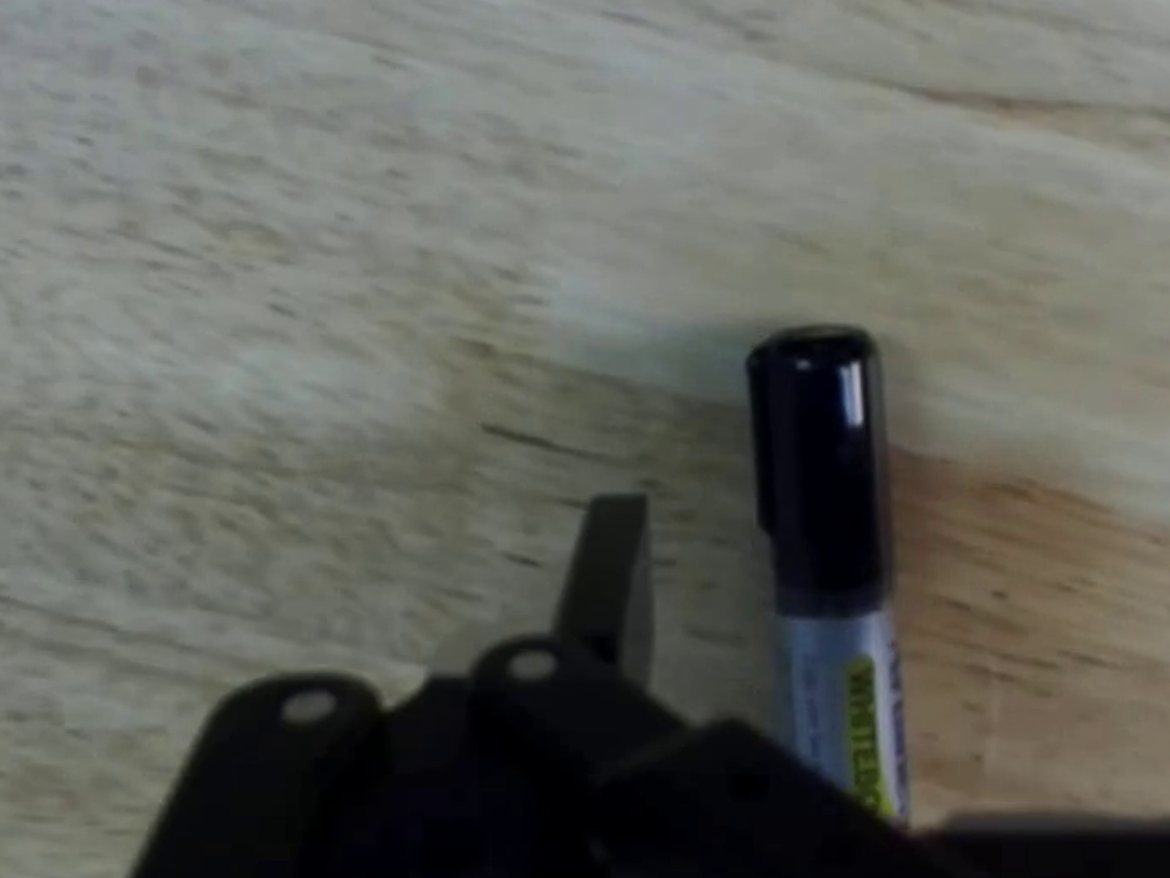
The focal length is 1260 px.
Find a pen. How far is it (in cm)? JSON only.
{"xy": [830, 476], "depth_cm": 17.6}
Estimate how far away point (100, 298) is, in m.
0.188
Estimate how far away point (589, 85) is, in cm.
18.2
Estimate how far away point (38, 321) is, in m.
0.189
